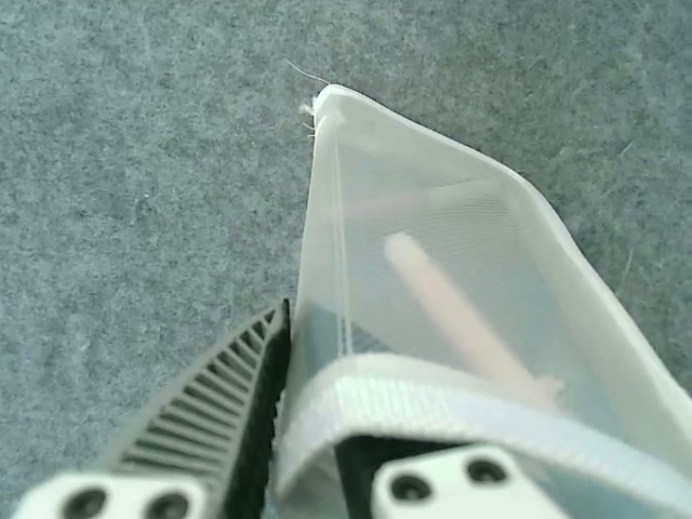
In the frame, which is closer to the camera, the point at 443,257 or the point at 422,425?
the point at 422,425

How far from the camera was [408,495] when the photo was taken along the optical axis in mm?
68

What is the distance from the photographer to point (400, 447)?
0.08m

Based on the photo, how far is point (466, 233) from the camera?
25.1 cm

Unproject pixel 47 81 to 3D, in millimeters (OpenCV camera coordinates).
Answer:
(-143, -86, 235)

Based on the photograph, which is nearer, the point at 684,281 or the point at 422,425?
the point at 422,425

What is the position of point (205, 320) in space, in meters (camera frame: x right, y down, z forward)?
(-0.072, 0.030, 0.251)

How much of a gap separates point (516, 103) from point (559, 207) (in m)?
0.06

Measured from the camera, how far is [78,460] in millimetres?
246

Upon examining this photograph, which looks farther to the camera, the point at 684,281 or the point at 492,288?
the point at 684,281

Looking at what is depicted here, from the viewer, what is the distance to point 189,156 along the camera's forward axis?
24.6cm

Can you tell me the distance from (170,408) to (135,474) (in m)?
0.01

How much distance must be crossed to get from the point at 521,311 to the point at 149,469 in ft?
0.70

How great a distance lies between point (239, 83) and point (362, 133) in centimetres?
6.7

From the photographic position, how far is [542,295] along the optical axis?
26.2 centimetres

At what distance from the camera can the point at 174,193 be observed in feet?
0.81

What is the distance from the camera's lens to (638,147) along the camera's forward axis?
0.928ft
